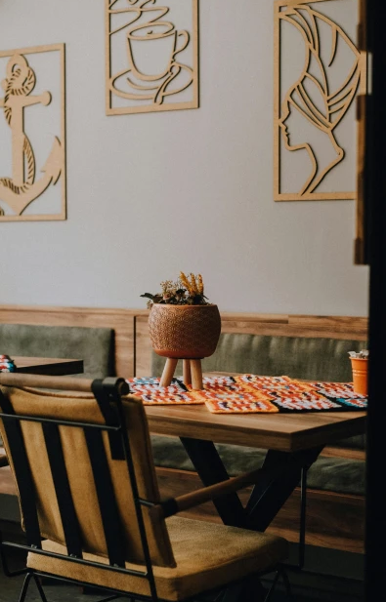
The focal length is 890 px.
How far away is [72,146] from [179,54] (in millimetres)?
726

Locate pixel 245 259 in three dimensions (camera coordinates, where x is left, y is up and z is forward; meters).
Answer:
(-0.24, 0.19, 4.00)

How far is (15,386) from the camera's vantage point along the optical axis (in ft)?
6.50

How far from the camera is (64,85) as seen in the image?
446 cm

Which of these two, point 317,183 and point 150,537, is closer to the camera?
point 150,537

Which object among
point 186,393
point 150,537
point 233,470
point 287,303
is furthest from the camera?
point 287,303

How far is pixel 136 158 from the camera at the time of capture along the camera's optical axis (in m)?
4.28

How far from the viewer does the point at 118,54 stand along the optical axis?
4.29 metres

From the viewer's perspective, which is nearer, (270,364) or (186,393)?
(186,393)

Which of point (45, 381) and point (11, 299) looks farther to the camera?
point (11, 299)

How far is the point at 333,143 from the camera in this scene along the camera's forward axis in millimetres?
3761

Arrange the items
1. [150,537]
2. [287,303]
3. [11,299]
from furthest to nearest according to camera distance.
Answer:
[11,299] > [287,303] > [150,537]

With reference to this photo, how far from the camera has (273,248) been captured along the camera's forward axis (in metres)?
3.93

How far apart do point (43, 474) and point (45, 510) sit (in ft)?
0.36

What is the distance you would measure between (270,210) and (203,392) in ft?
5.40

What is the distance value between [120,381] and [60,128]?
294 cm

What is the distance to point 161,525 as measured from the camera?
1.86 metres

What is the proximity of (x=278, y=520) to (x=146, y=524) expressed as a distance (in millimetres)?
1361

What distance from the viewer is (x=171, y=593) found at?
189 cm

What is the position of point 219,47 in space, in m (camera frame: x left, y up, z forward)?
(-0.12, 1.14, 4.02)

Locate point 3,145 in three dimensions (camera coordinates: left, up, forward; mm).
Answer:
(990, 811, 4692)

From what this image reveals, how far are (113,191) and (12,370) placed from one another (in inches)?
63.0

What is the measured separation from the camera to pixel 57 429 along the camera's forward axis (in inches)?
76.1
